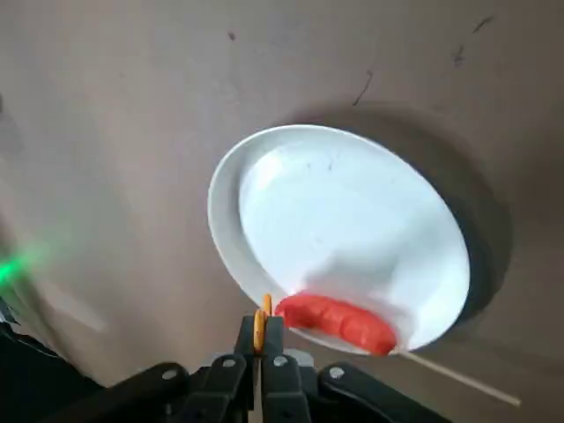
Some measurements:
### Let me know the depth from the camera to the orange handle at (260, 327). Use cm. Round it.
~14 cm

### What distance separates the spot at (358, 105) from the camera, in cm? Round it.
~19 cm

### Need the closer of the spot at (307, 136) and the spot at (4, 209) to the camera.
the spot at (307, 136)

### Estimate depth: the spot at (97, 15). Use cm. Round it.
~25 cm

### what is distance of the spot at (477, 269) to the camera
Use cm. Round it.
~20 cm

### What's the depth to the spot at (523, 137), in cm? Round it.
~16 cm

